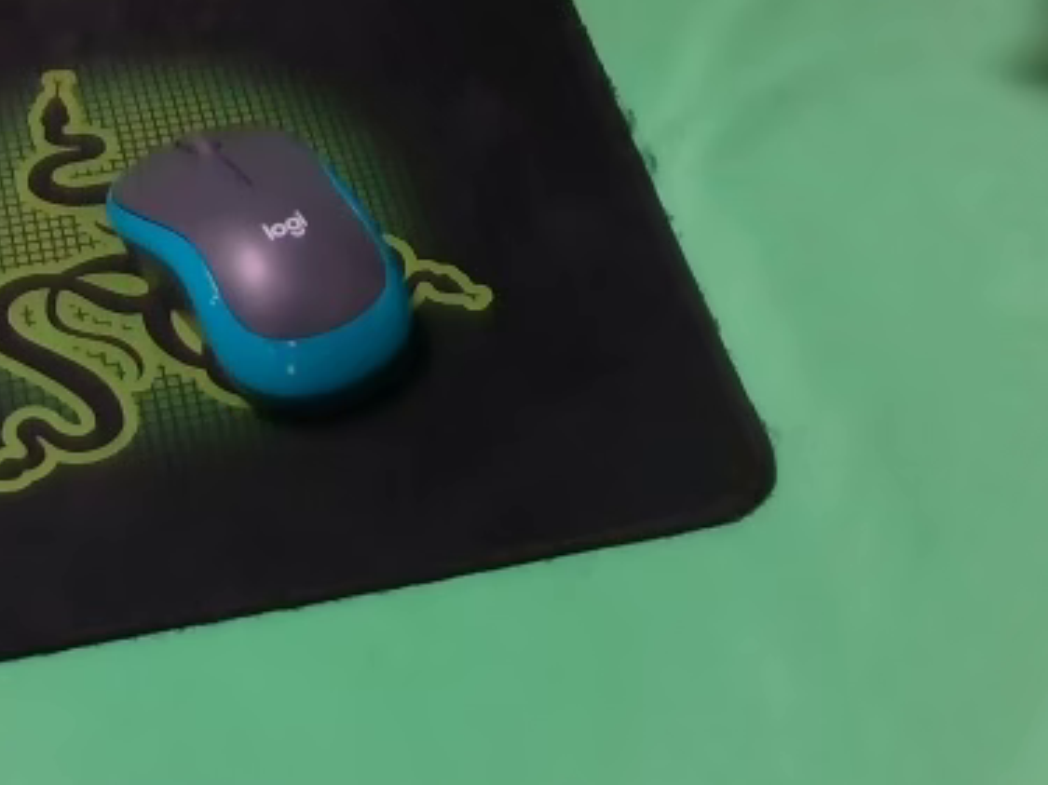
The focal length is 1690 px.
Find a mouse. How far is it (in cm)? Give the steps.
Pixel: (264, 263)
Opposite edges: (196, 315), (353, 194)
Size in pixels = √((353 - 196)² + (315 - 194)²) = 198 px
True size ≈ 5.1 cm
Depth = focal length × true size / size in pixels = 1690 × 5.1 / 198 = 43.5 cm
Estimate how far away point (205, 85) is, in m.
0.499
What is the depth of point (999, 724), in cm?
39.1
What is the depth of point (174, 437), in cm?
43.2
